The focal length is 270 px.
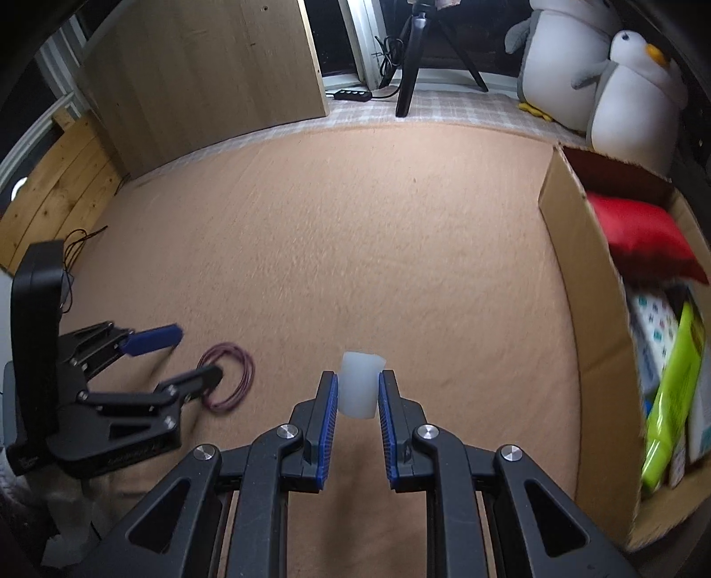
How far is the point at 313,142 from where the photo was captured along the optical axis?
0.292 m

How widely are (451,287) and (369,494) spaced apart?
0.452ft

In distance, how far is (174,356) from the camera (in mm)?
198

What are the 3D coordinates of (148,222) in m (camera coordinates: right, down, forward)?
(-0.322, -0.133, 0.319)

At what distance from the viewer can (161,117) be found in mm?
330

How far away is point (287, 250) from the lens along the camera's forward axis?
21.8cm

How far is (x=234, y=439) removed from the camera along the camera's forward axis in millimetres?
158

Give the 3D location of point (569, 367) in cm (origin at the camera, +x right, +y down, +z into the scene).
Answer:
(13.4, 3.7, 13.2)

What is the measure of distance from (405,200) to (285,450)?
20.6 cm

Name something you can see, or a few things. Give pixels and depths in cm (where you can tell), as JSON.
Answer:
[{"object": "red cushion", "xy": [639, 235]}, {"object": "small white translucent cup", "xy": [358, 391], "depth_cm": 12.2}, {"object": "wooden board", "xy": [205, 71]}, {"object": "open cardboard box", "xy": [573, 275], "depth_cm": 13.8}, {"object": "tripod", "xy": [409, 57]}]

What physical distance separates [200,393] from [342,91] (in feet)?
1.524

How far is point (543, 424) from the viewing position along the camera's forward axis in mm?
123

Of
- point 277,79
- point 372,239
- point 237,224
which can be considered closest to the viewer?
point 372,239

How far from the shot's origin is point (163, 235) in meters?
0.285

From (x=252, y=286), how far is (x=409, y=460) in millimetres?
184

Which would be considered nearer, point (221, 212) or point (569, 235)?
point (569, 235)

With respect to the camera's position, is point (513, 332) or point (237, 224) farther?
point (237, 224)

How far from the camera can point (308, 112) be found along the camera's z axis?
0.324 meters
